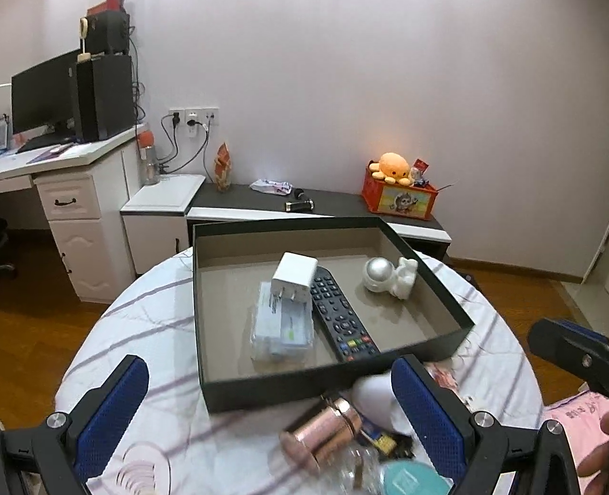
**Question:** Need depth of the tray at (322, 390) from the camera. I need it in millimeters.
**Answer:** Maybe 235 mm.

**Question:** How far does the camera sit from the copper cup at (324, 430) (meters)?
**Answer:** The camera is 0.183 m from the copper cup at (324, 430).

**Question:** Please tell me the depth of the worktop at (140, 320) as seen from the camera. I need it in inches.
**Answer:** It's 11.2 in away.

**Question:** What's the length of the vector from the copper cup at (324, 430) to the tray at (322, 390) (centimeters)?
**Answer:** It's about 5.2 cm.

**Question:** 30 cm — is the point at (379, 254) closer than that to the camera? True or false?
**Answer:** false

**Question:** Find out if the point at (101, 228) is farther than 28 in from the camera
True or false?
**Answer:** true

